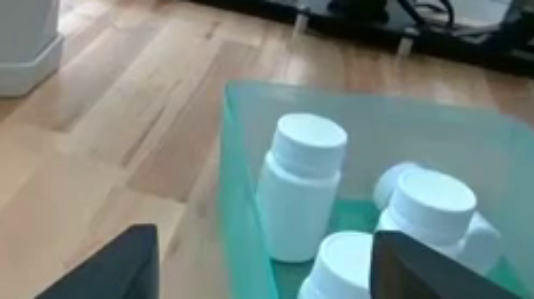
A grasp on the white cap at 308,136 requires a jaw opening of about 4 centimetres.
